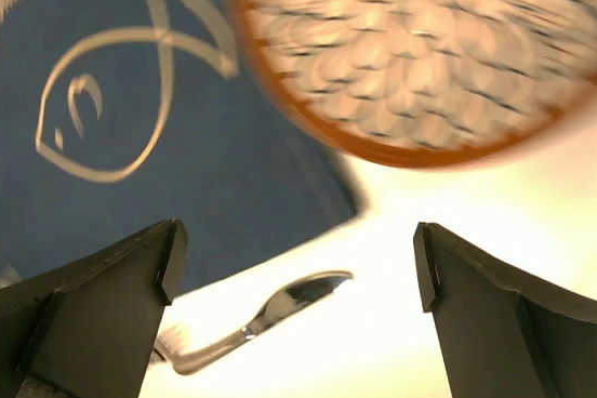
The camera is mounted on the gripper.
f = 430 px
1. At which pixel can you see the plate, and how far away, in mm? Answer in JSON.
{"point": [424, 40], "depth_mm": 237}
